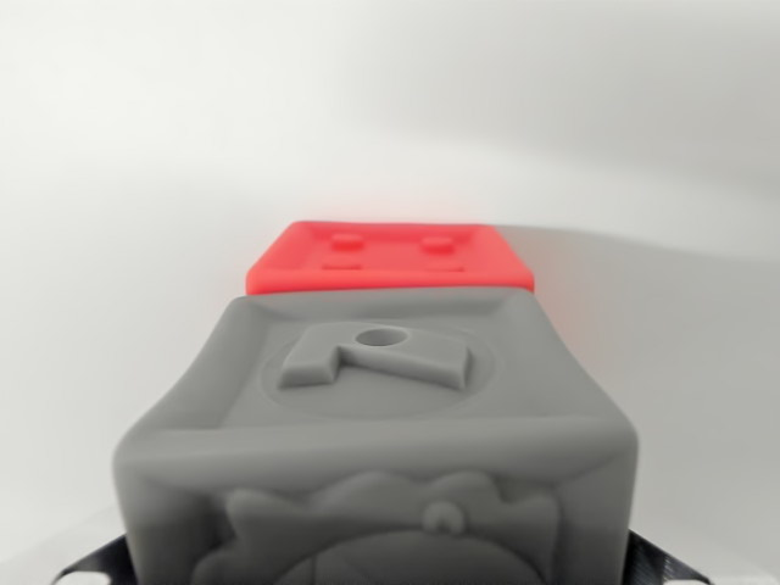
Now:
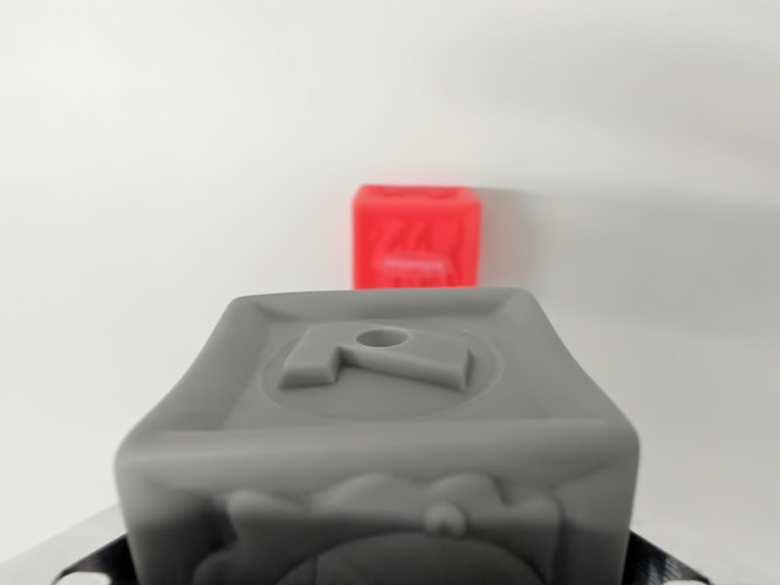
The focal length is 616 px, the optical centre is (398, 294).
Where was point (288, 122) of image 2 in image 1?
[145, 104]
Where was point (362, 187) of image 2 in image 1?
[293, 226]
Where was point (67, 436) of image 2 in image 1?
out of view
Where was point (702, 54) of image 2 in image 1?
out of view
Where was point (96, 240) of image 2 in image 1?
out of view
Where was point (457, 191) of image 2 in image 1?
[474, 238]
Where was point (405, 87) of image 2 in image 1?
[371, 33]
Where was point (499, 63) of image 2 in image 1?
out of view
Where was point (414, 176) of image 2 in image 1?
[392, 205]
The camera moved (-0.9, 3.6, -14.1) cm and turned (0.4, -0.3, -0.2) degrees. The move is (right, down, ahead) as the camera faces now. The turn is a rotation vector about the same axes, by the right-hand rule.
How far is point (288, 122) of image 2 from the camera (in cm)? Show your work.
Match in image 1: (145, 104)
Lens distortion: small
Without the rotation = (145, 104) rotated by (-0.4, 0.3, 0.2) degrees = (150, 108)
Disparity in x = 150 - 288 = -138 px
Pixels from centre = 150 - 398 = -248 px
Depth = (focal length * move right - pixels from centre * move ahead) / disparity = (616 * (-0.9) - (-248) * (-14.1)) / (-138) = (-554.4 - 3496.8) / (-138) = -4051.2 / (-138) = 29.4 cm
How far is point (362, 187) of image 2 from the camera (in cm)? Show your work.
Match in image 1: (293, 226)
Lens distortion: small
Without the rotation = (293, 226) rotated by (-0.4, 0.3, 0.2) degrees = (297, 230)
Disparity in x = 297 - 362 = -65 px
Pixels from centre = 297 - 398 = -101 px
Depth = (focal length * move right - pixels from centre * move ahead) / disparity = (616 * (-0.9) - (-101) * (-14.1)) / (-65) = (-554.4 - 1424.1) / (-65) = -1978.5 / (-65) = 30.4 cm
